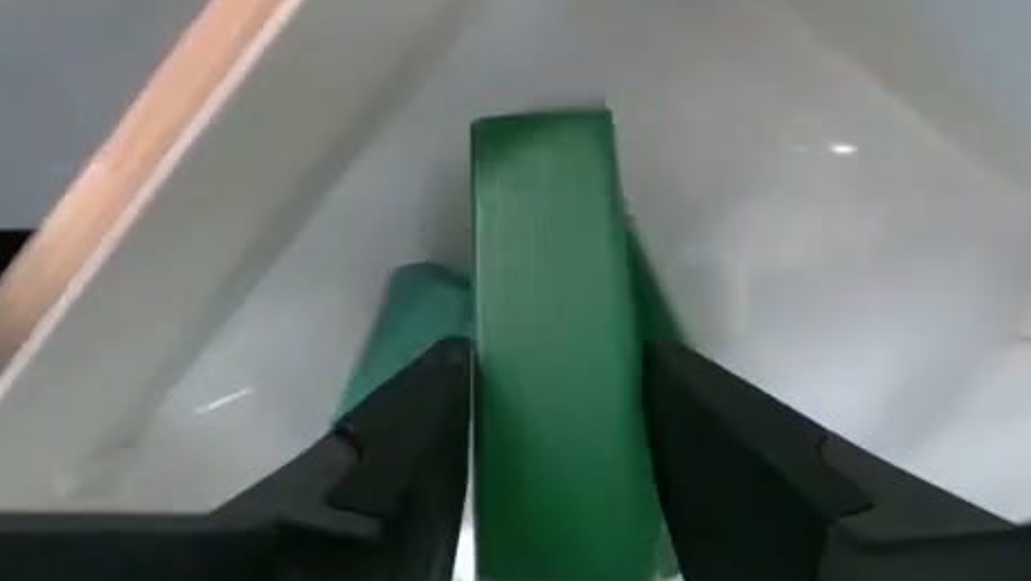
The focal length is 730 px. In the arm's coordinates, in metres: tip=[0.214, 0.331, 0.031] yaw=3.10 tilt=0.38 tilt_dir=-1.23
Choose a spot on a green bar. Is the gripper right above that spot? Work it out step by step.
Green bar: pixel (554, 332)
Spot straight below the gripper: (569, 374)
Error right in the image ≈ -0.001 m
Error up in the image ≈ 0.007 m
Image right, in the arm's axes = (cos(yaw), sin(yaw)) = (cos(3.10), sin(3.10)) = (-0.999, 0.042)
Image up, in the arm's axes = (-sin(yaw), cos(yaw)) = (-0.042, -0.999)
Move = error right × image right + error up × image up = -0.001 × (-0.999, 0.042) + 0.007 × (-0.042, -0.999) = (0.001, -0.007) m
Goal = tip + move = (0.214, 0.331) + (0.001, -0.007) = (0.215, 0.324) m
Distance to move = √(0.001² + (-0.007)²) = 0.007 m
Lined up (within 0.02 m)? 0.007 < 0.02, so yes
